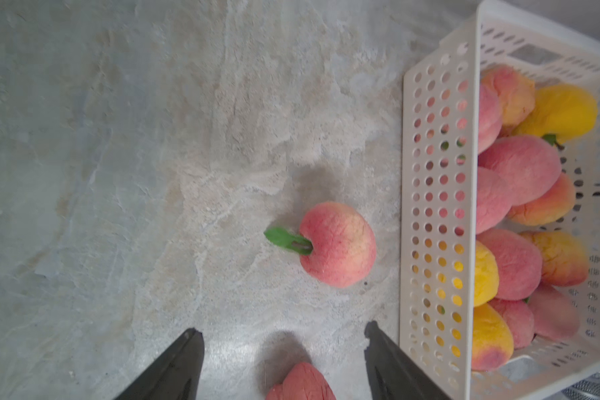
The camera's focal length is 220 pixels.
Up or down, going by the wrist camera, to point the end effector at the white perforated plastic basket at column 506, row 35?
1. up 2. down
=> 1
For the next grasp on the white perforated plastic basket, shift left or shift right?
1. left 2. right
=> 2
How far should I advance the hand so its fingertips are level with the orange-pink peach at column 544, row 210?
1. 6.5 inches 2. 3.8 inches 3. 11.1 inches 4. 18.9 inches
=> 1
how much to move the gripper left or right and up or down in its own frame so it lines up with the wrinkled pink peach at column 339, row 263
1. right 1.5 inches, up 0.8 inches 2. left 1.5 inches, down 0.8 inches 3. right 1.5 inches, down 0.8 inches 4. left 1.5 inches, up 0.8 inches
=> 3
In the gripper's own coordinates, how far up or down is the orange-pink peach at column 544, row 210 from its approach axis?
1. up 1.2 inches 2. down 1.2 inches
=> 2
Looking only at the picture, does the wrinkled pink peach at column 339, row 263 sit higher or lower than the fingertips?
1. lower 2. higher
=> 2
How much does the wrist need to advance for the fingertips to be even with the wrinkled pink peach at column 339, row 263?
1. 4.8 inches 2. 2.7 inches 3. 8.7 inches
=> 2
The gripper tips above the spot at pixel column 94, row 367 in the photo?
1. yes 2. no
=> 1
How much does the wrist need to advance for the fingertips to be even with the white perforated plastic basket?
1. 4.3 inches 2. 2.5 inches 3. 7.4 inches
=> 3
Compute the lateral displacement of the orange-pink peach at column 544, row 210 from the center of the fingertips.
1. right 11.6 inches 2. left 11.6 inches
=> 1
